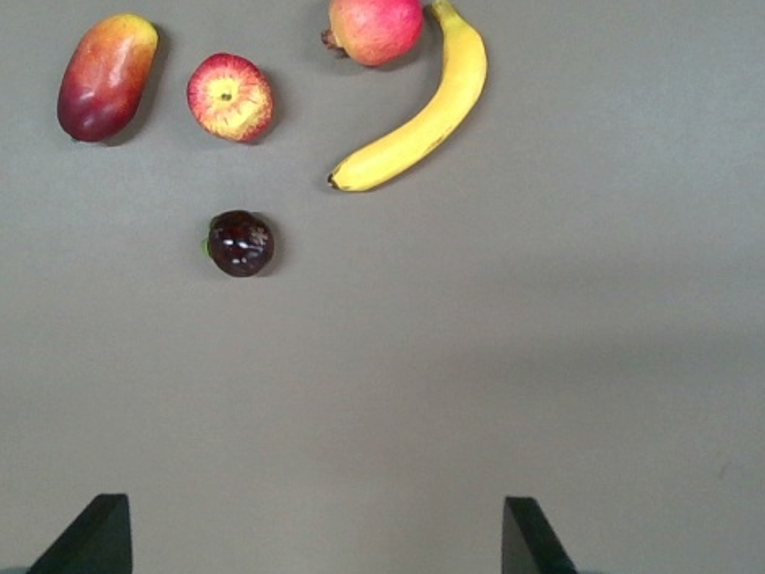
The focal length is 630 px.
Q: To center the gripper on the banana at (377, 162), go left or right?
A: right
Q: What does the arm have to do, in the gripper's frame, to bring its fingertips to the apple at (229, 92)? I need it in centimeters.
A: left by 9.7 centimeters, then up by 19.7 centimeters, then forward by 38.6 centimeters
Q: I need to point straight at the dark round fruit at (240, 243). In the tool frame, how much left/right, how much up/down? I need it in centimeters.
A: left by 9.2 centimeters, then up by 6.9 centimeters
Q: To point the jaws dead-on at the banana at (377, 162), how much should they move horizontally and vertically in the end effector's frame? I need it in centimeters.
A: right by 2.9 centimeters, then up by 14.0 centimeters
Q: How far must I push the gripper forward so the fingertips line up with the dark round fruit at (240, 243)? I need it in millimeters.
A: 402 millimeters
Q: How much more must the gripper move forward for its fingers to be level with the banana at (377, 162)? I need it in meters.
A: 0.409 meters
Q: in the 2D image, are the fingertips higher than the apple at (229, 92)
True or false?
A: false
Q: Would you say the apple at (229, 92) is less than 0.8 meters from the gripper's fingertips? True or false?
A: true
